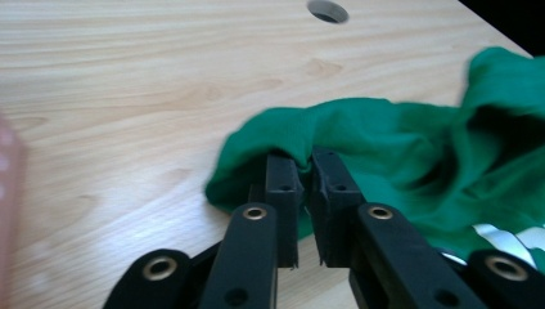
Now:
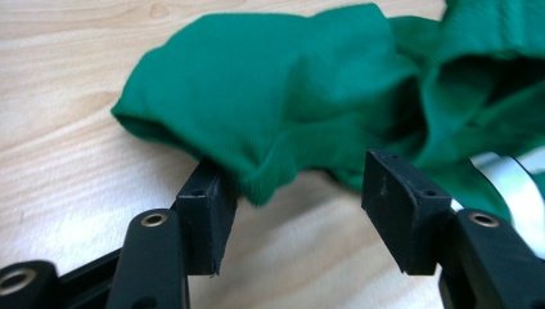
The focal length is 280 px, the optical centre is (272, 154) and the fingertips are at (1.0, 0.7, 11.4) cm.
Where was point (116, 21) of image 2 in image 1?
[183, 103]
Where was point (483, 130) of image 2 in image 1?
[479, 202]
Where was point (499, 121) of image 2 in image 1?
[493, 196]
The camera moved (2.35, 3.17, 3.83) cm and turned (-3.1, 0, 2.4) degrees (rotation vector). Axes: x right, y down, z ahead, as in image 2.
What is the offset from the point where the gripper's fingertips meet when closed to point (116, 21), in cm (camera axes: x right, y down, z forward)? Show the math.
Match in image 1: (183, 103)
Lens distortion: small
Corrected for the turn = (183, 103) rotated by (3.1, 0, -2.4) degrees = (180, 91)
Parallax in y = 91 - 21 = 70 px
Pixels from centre = 91 - 154 = -63 px
Depth = (focal length × move down - pixels from centre × move ahead) / parallax = (280 × 3.17 - (-63) × 3.83) / 70 = (887.6 - (-241.29)) / 70 = 1128.89 / 70 = 16.1 cm
Right of the camera ≈ -9.1 cm
Down from the camera ≈ -7.8 cm
Offset = (right, down, depth) - fingertips = (-9.1, -7.8, 16.1) - (1.0, 0.7, 11.4) = (-10.1, -8.5, 4.7) cm
Between the fingers? no
